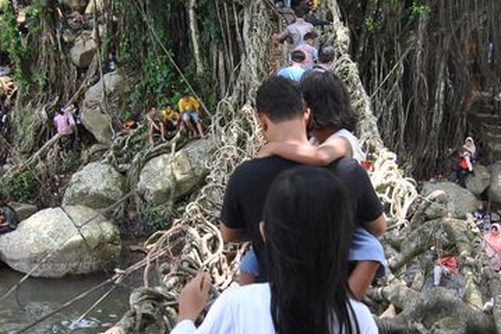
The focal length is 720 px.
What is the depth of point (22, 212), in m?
9.328
